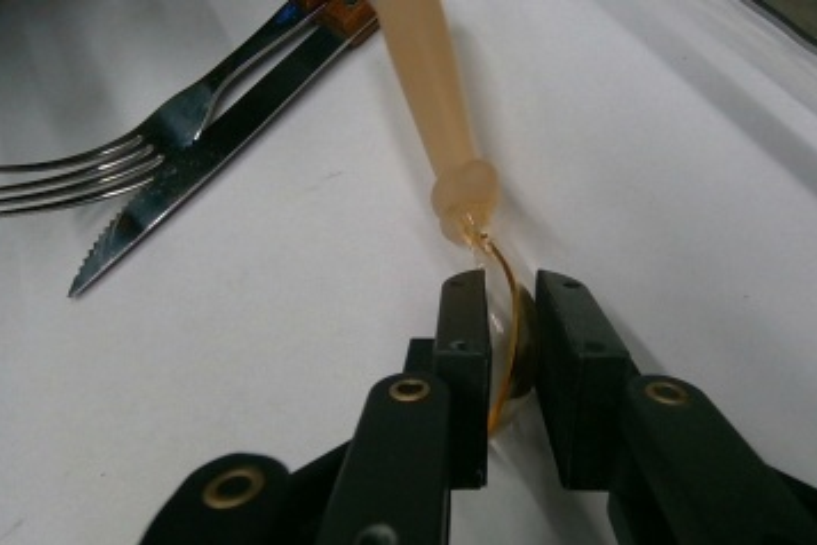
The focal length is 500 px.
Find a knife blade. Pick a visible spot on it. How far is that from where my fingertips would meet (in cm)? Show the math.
Where the fingertips would meet: pixel (498, 313), depth ~ 11.2 cm
Knife blade: pixel (202, 159), depth ~ 14.6 cm
Ahead = object depth - fingertip depth = 14.6 - 11.2 = 3.4 cm
Right of the fingertips ~ -8.4 cm
Down from the fingertips ~ -4.3 cm
Total distance = sqrt(ahead**2 + right**2 + down**2) = sqrt(3.4**2 + (-8.4)**2 + (-4.3)**2) = 10.0 cm
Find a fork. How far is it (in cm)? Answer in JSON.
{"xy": [115, 166], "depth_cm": 15.2}
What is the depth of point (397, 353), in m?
0.117
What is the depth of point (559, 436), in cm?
7.9
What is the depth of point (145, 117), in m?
0.161
